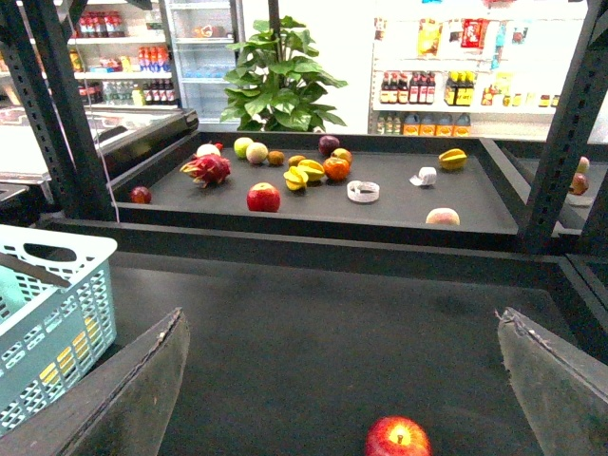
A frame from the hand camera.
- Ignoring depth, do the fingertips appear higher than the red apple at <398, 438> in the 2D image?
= yes
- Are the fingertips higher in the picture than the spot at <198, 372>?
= yes
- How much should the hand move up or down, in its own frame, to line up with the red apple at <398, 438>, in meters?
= down by 0.374
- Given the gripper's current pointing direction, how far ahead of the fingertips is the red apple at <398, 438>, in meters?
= 0.194
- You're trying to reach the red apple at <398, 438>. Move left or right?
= right
